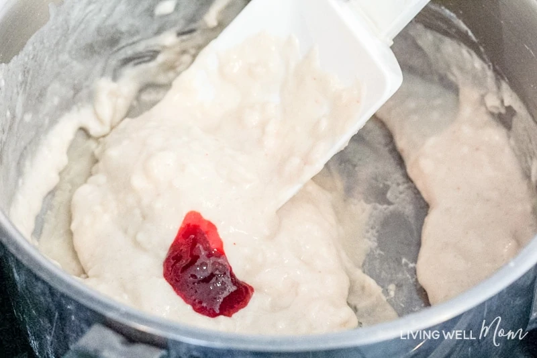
the red food coloring drop at (204, 271) physical width (centimeters) = 2.1
